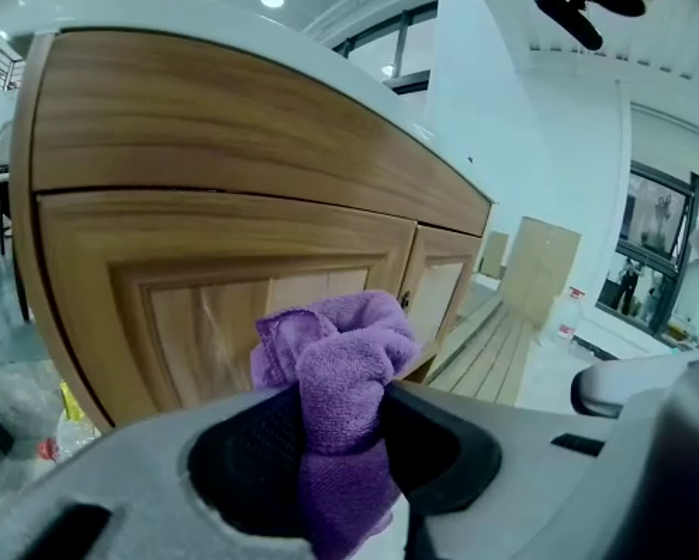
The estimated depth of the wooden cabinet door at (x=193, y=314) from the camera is 10.7 centimeters.
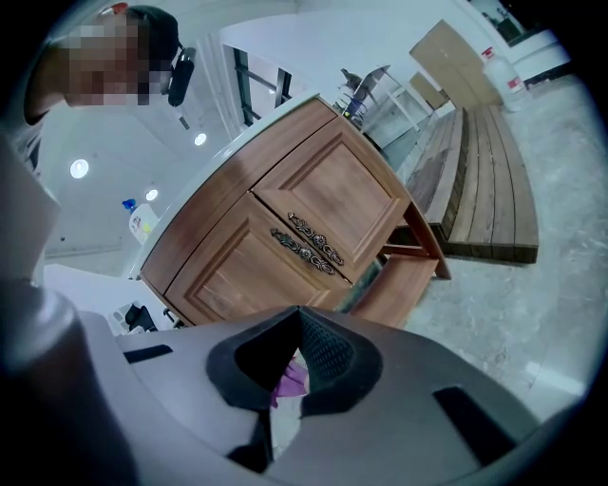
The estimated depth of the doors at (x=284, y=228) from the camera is 25.4 centimeters.
